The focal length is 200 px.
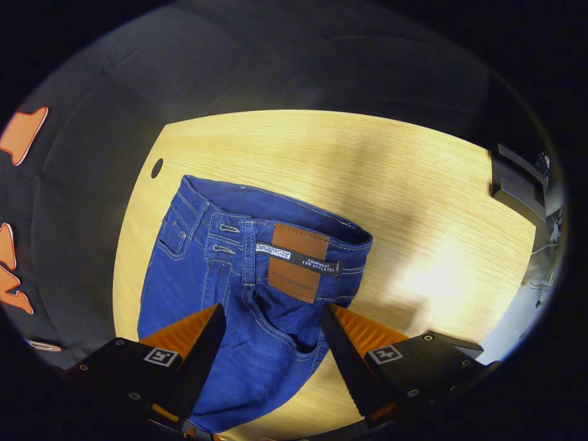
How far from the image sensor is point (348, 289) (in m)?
0.148

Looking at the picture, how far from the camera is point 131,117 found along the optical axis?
11.62 inches

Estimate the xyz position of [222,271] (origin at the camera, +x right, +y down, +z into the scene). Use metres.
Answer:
(-0.075, 0.062, 0.190)

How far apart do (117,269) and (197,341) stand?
530 mm

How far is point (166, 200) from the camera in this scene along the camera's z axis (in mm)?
299

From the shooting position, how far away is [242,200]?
0.214 meters

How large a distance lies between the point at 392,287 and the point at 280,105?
694 millimetres

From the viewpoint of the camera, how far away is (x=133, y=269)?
0.315 m

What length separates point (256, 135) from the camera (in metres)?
0.241

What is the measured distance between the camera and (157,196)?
1.048 ft

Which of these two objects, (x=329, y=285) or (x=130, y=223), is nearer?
(x=329, y=285)

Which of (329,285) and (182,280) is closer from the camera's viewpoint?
(329,285)

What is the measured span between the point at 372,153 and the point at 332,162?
0.141 ft

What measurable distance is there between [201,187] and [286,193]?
13.4 centimetres

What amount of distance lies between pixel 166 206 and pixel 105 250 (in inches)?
13.22

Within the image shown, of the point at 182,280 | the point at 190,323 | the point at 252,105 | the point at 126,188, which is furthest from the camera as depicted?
the point at 252,105

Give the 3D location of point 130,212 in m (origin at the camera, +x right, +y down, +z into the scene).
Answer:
(-0.418, -0.026, 0.374)

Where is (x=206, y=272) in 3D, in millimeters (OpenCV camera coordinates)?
(-99, 68, 201)

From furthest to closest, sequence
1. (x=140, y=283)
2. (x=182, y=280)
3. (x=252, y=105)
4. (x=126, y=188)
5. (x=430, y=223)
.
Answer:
(x=252, y=105), (x=126, y=188), (x=140, y=283), (x=182, y=280), (x=430, y=223)

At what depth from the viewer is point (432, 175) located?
14.6 cm

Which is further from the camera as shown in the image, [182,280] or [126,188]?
[126,188]

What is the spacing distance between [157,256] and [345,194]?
0.307 m

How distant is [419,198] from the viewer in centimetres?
14.8
